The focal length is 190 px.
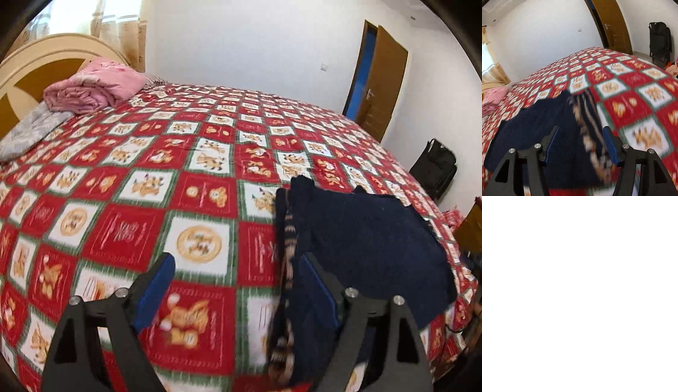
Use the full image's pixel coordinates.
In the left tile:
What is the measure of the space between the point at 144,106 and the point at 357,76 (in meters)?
2.538

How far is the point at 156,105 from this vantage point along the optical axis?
0.624 metres

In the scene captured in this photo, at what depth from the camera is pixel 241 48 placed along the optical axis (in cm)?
142.7

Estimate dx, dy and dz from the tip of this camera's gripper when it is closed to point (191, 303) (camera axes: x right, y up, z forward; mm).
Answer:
(-43, -60, 28)

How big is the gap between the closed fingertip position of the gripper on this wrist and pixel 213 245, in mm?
86

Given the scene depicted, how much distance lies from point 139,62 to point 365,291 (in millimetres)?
2076

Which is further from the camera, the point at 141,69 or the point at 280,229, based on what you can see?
the point at 141,69

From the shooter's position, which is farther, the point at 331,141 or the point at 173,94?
the point at 173,94

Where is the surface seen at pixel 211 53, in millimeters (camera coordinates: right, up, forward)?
(-257, 1604, 1431)

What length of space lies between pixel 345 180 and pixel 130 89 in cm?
103.1

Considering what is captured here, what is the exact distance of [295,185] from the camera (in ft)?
0.869

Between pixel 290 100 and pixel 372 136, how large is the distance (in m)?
1.550

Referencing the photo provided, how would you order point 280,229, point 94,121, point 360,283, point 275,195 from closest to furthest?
point 360,283, point 280,229, point 275,195, point 94,121

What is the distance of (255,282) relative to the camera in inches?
7.32

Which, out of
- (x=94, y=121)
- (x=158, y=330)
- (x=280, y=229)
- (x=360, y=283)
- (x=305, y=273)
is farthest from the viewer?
(x=94, y=121)

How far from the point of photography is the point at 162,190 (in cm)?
26.3

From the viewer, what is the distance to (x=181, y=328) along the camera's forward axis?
139 millimetres

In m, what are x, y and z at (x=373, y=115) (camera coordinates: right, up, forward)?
(1.765, 1.162, 1.652)

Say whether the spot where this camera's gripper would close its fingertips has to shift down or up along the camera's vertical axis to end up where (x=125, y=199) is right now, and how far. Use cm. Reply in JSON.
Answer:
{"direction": "up", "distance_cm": 4.4}

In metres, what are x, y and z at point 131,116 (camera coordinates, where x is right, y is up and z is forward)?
(-0.353, 0.302, 0.501)

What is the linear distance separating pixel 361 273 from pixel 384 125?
2.634 metres

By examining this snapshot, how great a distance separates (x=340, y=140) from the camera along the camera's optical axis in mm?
588

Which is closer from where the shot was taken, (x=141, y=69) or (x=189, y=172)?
(x=189, y=172)

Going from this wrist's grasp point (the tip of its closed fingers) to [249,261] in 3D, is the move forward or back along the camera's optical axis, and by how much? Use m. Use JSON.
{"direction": "forward", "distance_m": 0.074}

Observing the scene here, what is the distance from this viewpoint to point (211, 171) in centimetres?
32.1

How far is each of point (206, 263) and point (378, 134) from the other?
267.6 centimetres

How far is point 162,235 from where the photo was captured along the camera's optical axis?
20.8 centimetres
